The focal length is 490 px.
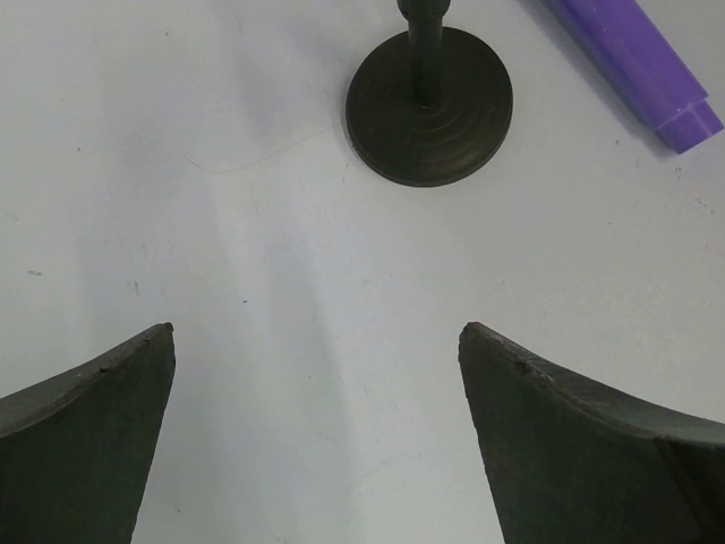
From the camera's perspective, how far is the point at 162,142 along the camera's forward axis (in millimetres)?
362

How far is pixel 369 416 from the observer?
31.4 cm

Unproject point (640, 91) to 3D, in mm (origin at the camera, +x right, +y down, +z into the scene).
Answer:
(163, -106, 299)

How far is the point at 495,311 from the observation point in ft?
1.03

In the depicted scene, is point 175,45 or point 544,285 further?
point 175,45

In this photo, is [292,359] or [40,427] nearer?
[40,427]

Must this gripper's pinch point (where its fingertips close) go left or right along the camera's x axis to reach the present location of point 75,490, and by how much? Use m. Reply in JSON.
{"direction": "left", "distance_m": 0.039}

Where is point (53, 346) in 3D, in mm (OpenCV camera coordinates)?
(-236, 57, 352)

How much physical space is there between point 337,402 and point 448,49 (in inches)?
9.56

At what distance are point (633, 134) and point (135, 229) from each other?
0.35 metres

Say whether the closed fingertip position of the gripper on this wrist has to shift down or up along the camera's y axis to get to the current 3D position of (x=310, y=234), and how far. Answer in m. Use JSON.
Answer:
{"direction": "up", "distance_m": 0.045}

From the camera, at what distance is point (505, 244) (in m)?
0.32

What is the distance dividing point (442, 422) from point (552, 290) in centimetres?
10.6

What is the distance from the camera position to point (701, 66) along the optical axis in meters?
0.32

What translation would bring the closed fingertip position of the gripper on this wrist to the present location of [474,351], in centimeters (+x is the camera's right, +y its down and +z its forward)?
(4.5, 0.3, -1.1)

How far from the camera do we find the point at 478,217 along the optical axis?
322mm

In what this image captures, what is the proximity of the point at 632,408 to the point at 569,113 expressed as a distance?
28.2cm

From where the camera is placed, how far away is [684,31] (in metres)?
0.32

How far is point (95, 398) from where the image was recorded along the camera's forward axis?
0.09 metres

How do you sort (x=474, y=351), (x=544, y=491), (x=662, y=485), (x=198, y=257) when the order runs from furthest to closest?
(x=198, y=257)
(x=474, y=351)
(x=544, y=491)
(x=662, y=485)

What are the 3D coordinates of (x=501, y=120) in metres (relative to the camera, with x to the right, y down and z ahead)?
(0.087, -0.096, 0.317)

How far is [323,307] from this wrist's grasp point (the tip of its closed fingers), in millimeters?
180

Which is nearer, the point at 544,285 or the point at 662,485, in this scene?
the point at 662,485

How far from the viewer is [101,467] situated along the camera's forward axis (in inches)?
3.76

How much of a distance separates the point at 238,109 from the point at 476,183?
7.13 inches

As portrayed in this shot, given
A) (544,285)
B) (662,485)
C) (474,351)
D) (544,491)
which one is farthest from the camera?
(544,285)

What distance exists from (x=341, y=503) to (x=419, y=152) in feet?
0.75
